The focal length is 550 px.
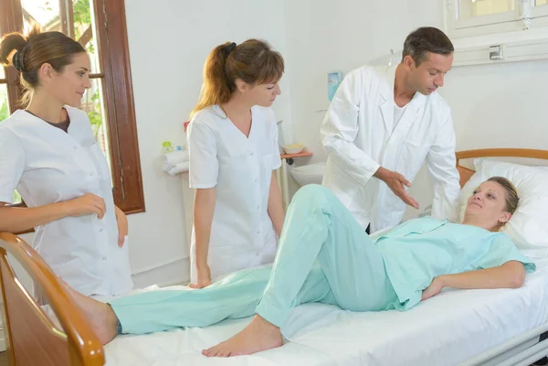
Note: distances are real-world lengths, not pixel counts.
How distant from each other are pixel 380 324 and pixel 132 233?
2.14m

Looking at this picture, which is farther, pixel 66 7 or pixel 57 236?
pixel 66 7

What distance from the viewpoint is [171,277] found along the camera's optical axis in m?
3.53

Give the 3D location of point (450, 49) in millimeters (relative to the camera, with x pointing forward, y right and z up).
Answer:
(2068, 665, 500)

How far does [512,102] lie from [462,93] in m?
0.26

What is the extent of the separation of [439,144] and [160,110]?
1.78 meters

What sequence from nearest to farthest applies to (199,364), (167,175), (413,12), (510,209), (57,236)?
(199,364) → (57,236) → (510,209) → (413,12) → (167,175)

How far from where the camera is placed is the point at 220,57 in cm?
184

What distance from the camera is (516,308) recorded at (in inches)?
65.9

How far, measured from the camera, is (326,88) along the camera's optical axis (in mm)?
3520

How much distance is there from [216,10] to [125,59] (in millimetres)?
701

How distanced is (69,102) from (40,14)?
5.26 feet

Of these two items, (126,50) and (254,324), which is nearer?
(254,324)

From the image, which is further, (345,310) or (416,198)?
(416,198)

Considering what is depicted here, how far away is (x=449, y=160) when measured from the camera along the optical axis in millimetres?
2271

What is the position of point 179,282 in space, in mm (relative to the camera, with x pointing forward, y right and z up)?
(3572, -614, -644)

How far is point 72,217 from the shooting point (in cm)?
164

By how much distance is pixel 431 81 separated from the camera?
208 centimetres

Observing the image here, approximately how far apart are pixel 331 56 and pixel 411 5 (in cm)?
69

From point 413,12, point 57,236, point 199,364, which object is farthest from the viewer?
point 413,12

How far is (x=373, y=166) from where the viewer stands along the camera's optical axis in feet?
6.98

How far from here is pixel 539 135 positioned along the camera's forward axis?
7.80 feet

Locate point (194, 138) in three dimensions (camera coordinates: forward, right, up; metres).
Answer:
(1.88, -0.27, 0.15)
